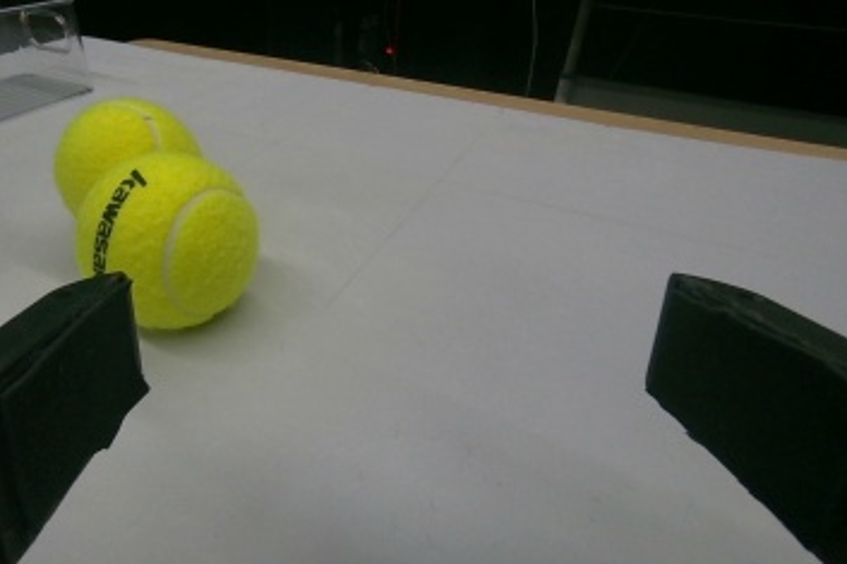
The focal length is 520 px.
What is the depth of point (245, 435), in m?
0.169
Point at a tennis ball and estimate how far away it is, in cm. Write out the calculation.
Position in the image: (169, 222)
Edges: (103, 176), (236, 297)
Size in pixels = sqrt((236 - 103)**2 + (297 - 176)**2) = 180 px
Actual size ~ 6.1 cm
Distance = focal length * actual size / size in pixels = 520 * 6.1 / 180 = 17.6 cm
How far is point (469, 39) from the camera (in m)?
1.613
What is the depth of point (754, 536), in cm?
14.4
